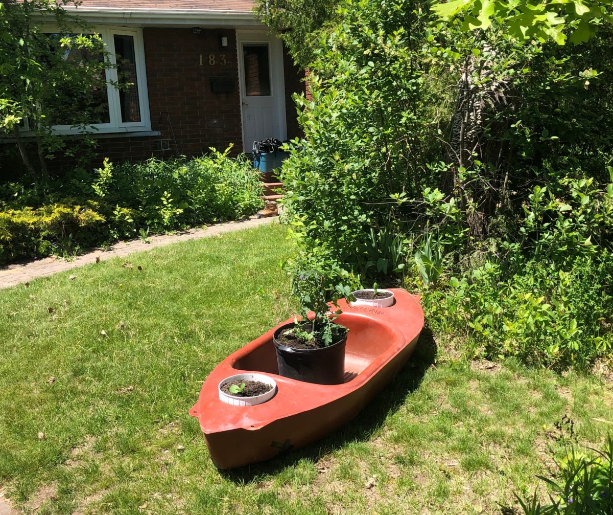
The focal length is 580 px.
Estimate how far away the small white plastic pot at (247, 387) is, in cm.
301.7
